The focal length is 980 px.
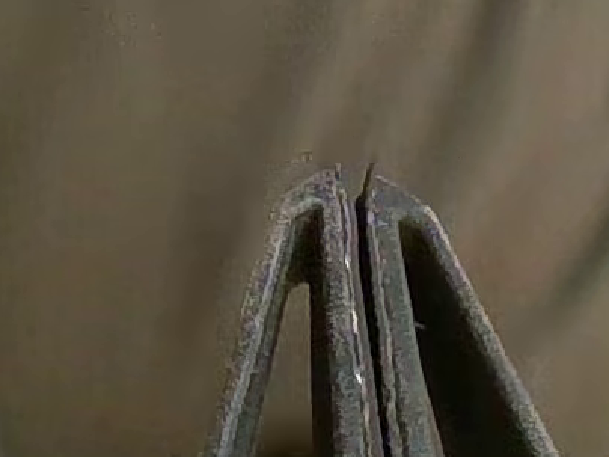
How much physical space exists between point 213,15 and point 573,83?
9.9 cm

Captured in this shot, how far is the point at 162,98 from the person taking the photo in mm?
185

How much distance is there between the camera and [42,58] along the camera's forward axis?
170mm

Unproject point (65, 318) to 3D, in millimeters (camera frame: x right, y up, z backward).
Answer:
(-47, -18, -187)

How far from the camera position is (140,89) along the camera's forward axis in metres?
0.18

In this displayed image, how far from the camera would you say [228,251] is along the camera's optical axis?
204 millimetres

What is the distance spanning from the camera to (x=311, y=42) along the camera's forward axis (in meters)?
0.20

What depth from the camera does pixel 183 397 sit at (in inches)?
8.26

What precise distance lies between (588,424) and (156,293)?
0.16m

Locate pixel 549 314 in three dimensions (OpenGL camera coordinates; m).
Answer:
(0.065, -0.023, -0.264)

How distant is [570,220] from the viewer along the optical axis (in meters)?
0.26

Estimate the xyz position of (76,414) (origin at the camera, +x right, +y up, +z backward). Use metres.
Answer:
(-0.047, -0.038, -0.196)

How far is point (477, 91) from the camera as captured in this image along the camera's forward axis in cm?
22.2

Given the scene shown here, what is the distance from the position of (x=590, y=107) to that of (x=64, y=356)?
14.2 centimetres

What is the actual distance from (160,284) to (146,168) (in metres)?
0.03

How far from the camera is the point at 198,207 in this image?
7.72 inches

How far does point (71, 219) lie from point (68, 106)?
2.1 centimetres

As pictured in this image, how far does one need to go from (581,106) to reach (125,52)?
0.12 meters
